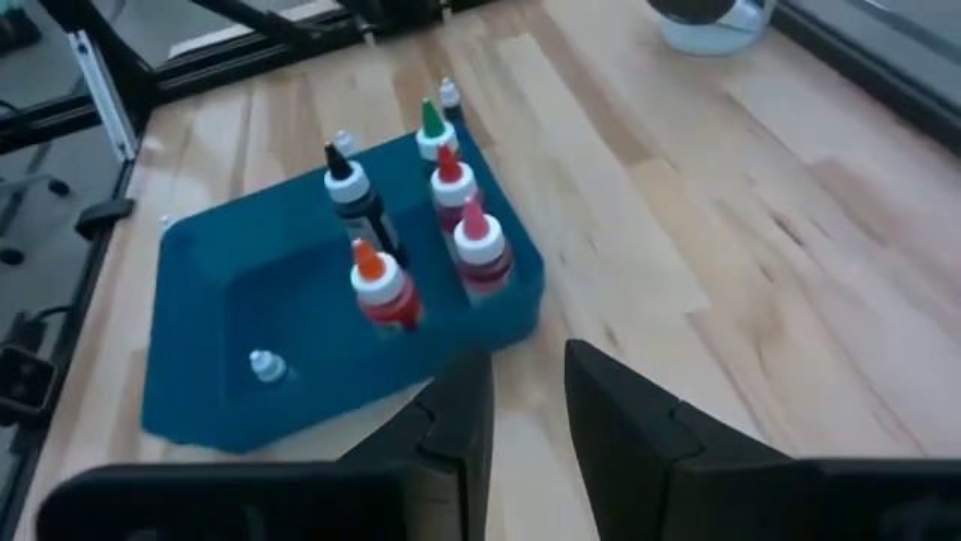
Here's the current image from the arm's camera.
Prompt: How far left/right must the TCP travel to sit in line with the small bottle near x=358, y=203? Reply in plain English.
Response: Probably 4 in left.

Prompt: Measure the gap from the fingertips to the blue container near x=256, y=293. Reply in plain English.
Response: I estimate 14 in.

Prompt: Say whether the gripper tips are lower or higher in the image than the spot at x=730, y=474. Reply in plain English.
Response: The gripper tips are higher in the image.

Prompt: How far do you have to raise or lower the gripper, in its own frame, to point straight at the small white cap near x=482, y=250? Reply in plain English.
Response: Shift 1 in down.

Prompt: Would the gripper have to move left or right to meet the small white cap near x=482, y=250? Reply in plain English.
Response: Left for the small white cap near x=482, y=250.

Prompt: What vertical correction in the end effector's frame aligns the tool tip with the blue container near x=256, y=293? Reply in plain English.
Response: The gripper should go 4 in down.

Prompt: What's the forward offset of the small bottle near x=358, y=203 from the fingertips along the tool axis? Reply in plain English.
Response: It's 9 in.

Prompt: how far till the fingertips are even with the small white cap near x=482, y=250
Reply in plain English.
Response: Close to 6 in.

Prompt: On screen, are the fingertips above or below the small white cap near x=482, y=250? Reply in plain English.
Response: In the picture, the fingertips are below the small white cap near x=482, y=250.

